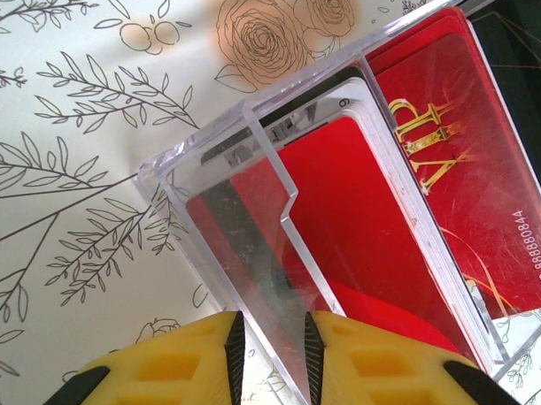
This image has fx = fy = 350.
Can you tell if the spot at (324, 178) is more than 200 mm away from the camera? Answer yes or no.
no
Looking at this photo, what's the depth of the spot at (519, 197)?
96 mm
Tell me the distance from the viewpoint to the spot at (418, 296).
90 mm
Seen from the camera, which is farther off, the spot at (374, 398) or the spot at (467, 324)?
the spot at (467, 324)
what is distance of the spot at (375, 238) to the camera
87 mm
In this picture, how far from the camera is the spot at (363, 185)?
84 mm
